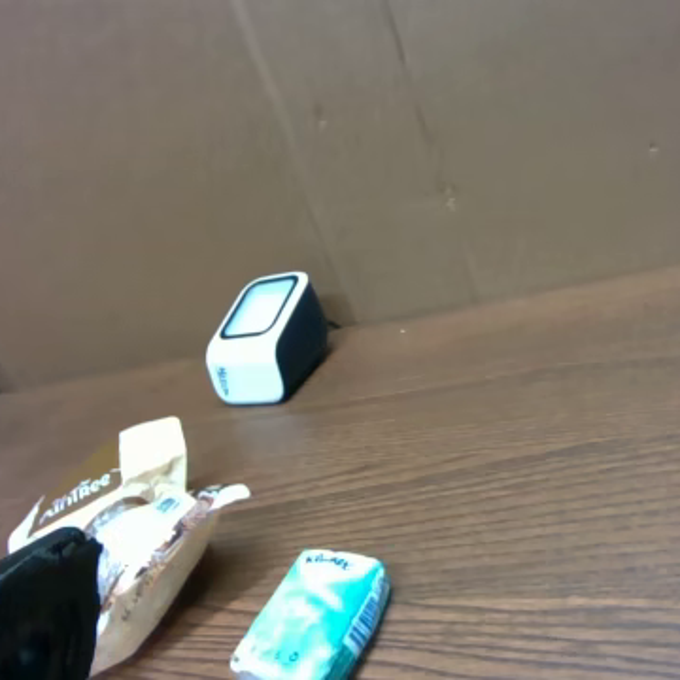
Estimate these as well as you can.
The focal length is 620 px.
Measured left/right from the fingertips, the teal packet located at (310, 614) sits 5.5 cm left.
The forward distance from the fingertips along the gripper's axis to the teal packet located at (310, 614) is 14.6 cm.
